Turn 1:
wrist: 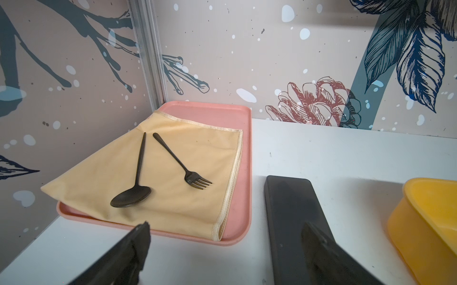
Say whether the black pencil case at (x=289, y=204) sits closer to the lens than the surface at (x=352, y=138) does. yes
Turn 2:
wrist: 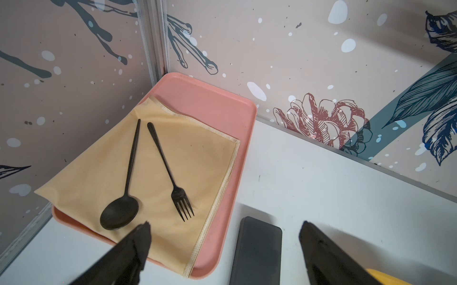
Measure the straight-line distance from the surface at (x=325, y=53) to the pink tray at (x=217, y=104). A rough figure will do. about 26cm
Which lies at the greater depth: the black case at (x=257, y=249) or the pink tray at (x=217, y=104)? the pink tray
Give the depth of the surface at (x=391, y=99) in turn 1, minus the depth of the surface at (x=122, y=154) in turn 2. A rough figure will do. 13cm
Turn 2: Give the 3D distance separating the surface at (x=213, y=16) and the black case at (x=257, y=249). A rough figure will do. about 42cm
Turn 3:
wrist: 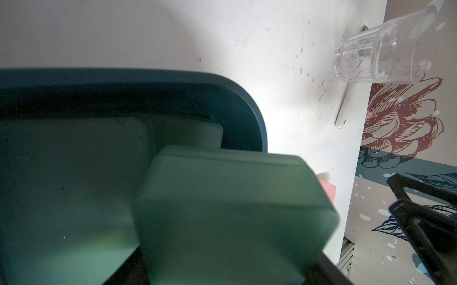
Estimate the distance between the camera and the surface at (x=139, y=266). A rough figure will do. about 6cm
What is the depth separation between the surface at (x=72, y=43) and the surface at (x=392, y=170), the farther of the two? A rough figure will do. about 31cm
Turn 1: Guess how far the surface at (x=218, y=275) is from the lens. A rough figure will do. about 17cm
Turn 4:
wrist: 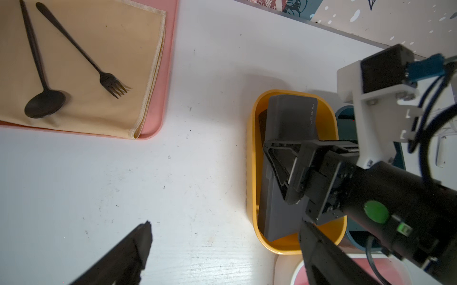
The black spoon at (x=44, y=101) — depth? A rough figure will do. about 24cm
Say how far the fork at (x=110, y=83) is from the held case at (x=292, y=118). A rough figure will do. about 30cm
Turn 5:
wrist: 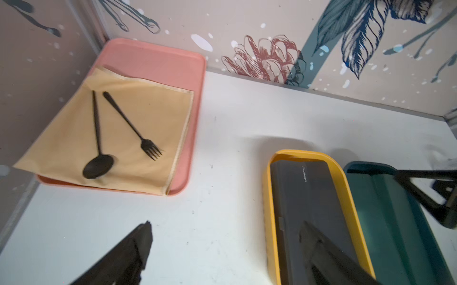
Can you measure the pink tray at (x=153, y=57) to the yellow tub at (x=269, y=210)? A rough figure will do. about 47cm
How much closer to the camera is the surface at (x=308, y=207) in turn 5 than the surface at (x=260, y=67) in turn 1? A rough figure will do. 15cm
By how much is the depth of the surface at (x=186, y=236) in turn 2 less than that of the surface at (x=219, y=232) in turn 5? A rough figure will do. 4cm
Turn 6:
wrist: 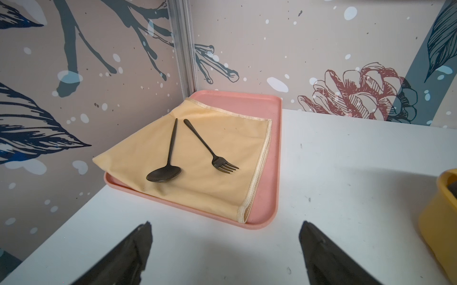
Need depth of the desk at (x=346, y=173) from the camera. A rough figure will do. about 25cm
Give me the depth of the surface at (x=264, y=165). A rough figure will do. about 27cm
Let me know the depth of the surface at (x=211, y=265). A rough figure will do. about 17cm
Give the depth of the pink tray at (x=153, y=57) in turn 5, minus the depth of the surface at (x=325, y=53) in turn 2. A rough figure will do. 13cm
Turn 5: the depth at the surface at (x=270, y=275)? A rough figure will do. about 27cm
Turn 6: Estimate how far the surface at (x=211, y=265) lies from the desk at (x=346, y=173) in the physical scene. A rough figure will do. about 24cm
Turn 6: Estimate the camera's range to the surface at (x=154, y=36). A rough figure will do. about 38cm
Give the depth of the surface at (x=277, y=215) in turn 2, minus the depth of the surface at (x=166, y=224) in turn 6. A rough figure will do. 11cm
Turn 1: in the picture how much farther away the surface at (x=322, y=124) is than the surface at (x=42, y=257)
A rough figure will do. about 30cm
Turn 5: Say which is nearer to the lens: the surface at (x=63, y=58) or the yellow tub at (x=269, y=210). the yellow tub at (x=269, y=210)
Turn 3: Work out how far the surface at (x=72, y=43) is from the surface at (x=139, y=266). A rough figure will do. about 13cm
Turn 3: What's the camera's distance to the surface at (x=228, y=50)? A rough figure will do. about 16cm
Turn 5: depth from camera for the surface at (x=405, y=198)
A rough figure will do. about 33cm
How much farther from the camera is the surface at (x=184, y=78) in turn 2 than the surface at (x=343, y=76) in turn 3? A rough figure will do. 19cm
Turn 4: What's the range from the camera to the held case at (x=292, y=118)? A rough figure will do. about 21cm
